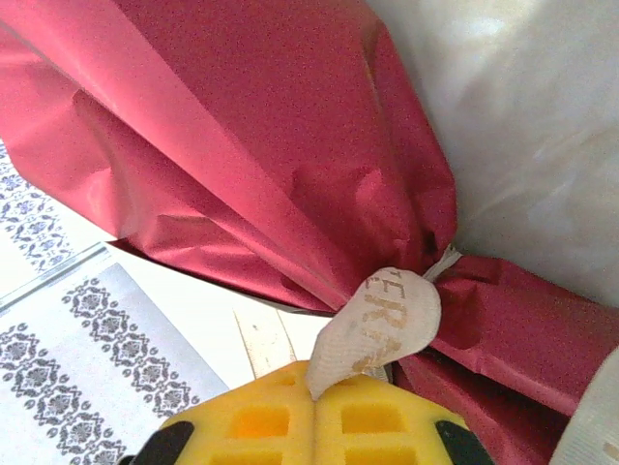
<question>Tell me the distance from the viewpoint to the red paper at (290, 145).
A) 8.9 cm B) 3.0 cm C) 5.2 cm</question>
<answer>A)</answer>
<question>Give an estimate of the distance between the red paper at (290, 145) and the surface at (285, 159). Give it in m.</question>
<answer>0.003 m.</answer>
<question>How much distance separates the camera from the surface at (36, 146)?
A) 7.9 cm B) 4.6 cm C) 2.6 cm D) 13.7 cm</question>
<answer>D)</answer>
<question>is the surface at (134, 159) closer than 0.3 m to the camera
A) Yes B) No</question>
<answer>A)</answer>
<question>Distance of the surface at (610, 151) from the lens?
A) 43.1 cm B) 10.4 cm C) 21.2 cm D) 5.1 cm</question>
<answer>B)</answer>
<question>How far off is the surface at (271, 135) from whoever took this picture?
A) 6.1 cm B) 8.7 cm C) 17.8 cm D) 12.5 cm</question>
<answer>B)</answer>
